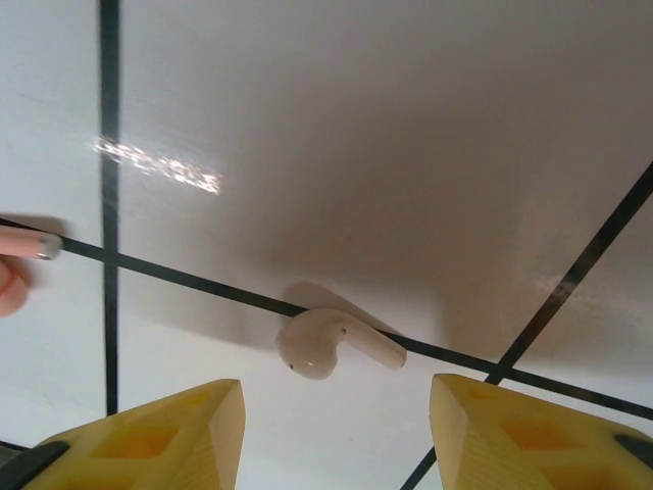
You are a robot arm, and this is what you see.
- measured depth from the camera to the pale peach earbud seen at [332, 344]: 93 mm
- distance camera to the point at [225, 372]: 112 mm
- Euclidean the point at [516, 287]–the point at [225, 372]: 78 mm
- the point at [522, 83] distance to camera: 67 mm
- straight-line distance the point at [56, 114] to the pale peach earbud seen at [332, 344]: 74 mm
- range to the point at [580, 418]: 68 mm
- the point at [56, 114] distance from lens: 78 mm
